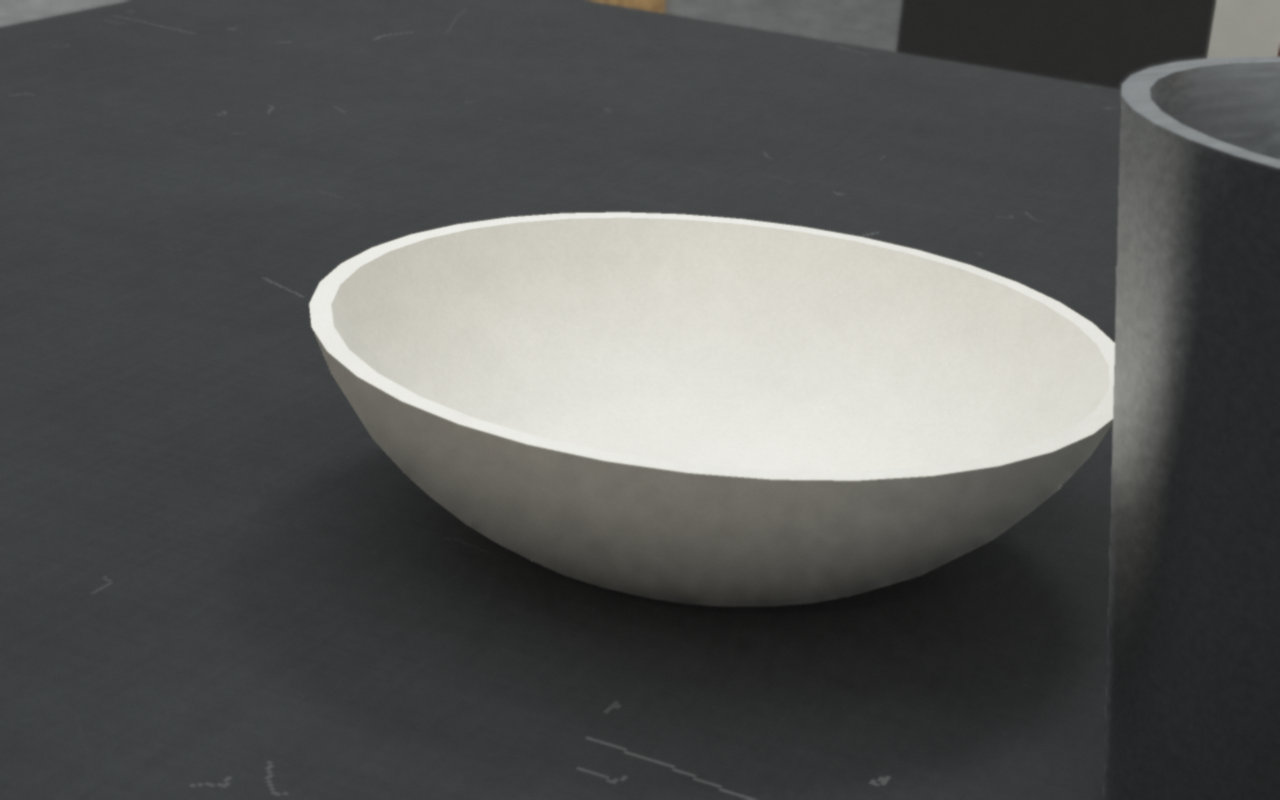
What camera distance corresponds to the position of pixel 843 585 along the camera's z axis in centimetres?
29.3

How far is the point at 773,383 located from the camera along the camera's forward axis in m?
0.367

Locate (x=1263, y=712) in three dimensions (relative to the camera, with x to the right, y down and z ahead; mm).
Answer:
(63, 32, 230)

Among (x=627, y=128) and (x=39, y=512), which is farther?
(x=627, y=128)

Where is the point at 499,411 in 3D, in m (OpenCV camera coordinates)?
(-0.022, 0.002, 0.351)

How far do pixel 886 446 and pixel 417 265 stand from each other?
7.8 centimetres

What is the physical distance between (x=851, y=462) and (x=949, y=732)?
3.09 inches

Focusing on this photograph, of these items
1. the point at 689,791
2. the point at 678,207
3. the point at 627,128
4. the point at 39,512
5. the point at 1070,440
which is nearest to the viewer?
the point at 689,791

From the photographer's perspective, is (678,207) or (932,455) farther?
(678,207)

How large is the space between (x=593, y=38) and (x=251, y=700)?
428mm

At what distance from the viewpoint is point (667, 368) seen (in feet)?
1.208

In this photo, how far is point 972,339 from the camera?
355mm

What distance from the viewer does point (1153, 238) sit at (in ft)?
0.746

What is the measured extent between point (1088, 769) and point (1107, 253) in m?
0.239

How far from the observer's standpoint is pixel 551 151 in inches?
21.35

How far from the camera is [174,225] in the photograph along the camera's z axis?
1.508ft

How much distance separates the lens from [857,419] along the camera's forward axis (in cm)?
35.9

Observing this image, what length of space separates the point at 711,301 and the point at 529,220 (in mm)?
33

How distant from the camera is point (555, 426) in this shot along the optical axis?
0.355 metres

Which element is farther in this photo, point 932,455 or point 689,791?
point 932,455

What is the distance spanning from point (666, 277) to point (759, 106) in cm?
24.2

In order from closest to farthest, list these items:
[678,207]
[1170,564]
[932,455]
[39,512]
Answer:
1. [1170,564]
2. [39,512]
3. [932,455]
4. [678,207]

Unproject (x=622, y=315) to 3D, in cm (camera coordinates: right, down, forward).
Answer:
(-0.3, -1.4, 37.1)
